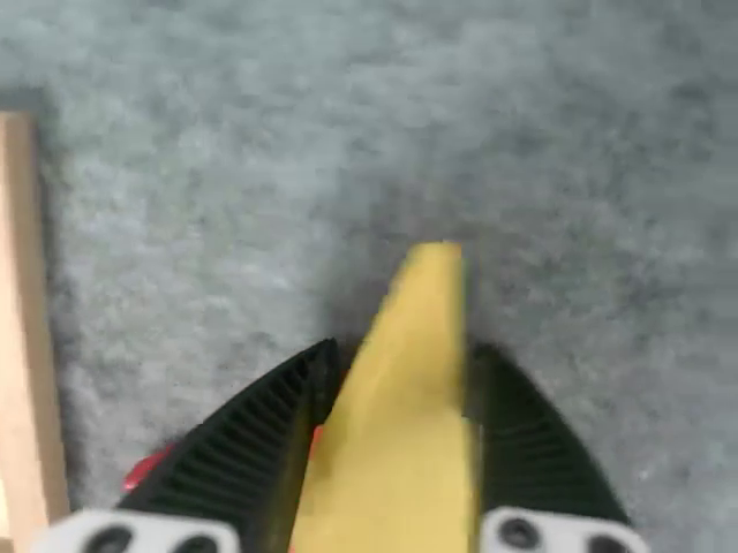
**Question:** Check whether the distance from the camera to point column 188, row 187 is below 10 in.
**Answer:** yes

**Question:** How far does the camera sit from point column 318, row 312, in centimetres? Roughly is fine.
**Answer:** 12 cm

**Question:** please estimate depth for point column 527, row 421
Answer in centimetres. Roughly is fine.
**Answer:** 10 cm

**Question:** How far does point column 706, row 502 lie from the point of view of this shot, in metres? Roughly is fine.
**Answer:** 0.14 m

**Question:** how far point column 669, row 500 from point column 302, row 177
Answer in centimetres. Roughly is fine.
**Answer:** 12 cm

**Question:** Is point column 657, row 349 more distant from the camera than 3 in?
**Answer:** yes

